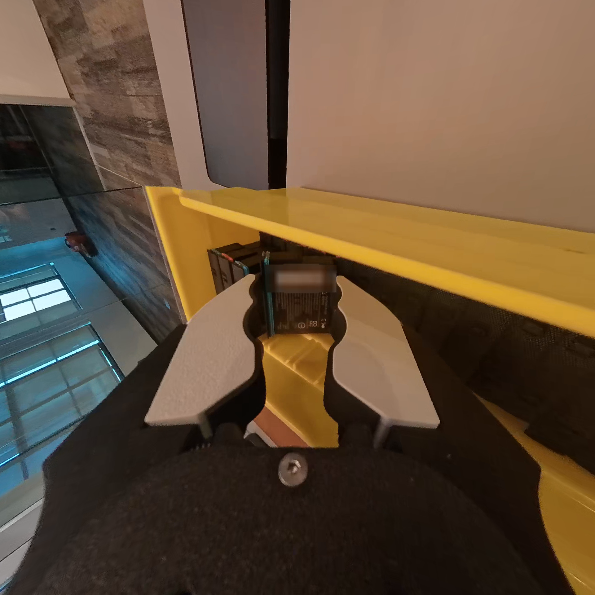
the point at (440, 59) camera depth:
110 millimetres
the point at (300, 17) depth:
140 millimetres
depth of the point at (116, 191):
2773 millimetres
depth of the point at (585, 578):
82 millimetres
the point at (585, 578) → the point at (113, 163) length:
3411 millimetres
